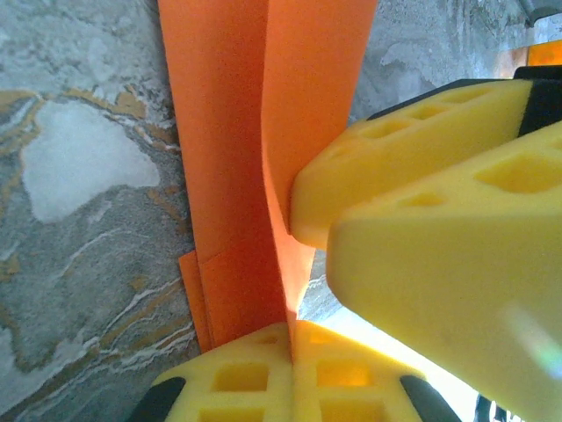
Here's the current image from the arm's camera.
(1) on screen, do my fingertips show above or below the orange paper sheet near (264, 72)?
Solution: Below
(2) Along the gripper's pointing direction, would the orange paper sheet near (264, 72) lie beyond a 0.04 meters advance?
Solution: Nope
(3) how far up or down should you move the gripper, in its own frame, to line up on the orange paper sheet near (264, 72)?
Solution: Up by 0.066 meters
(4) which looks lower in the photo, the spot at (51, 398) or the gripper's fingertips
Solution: The spot at (51, 398)
